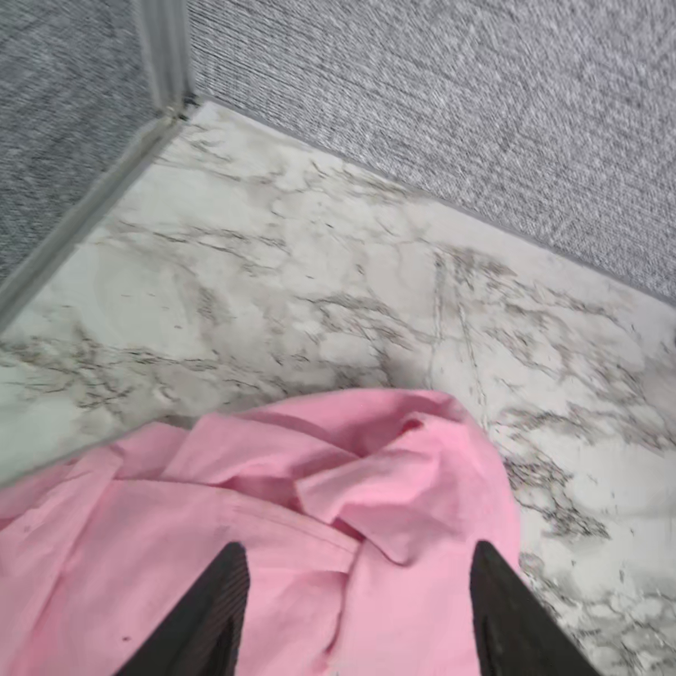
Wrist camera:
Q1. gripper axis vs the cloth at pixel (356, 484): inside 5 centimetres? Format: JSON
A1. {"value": false}

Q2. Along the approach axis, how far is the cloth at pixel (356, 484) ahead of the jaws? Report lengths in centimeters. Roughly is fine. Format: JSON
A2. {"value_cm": 12}

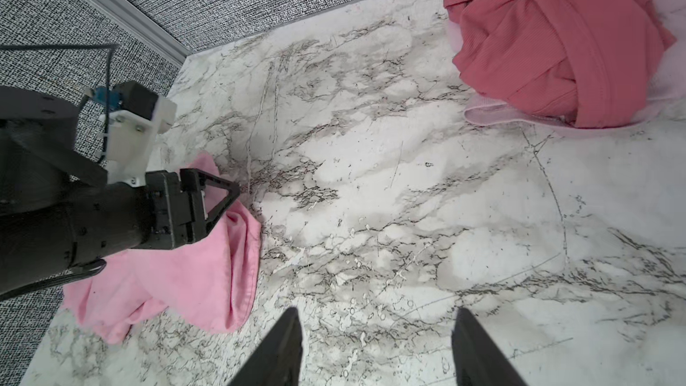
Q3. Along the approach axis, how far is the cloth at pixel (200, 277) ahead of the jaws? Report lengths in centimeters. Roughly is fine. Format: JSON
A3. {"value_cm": 19}

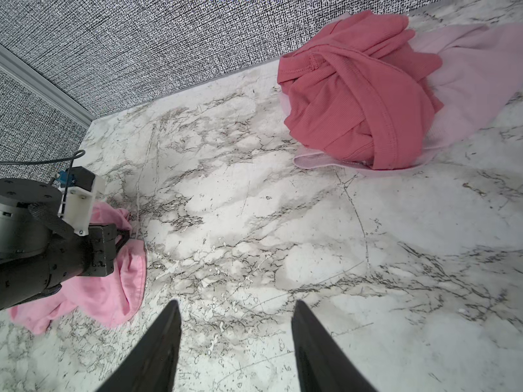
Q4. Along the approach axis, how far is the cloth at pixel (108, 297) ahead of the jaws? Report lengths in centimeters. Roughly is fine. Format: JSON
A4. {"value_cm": 18}

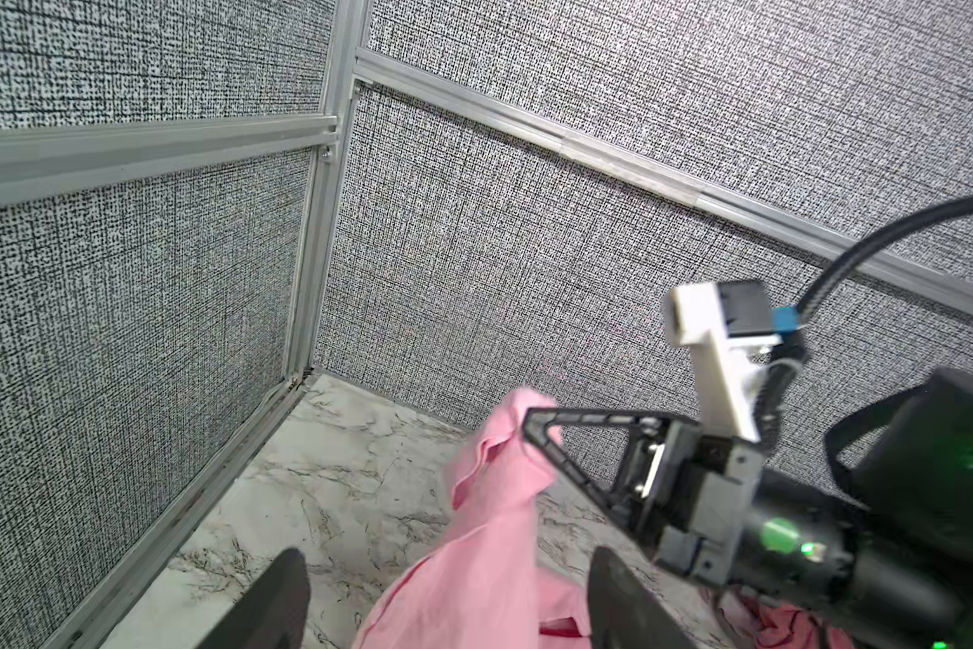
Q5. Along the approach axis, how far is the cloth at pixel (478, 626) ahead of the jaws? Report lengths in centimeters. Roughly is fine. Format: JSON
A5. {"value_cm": 8}

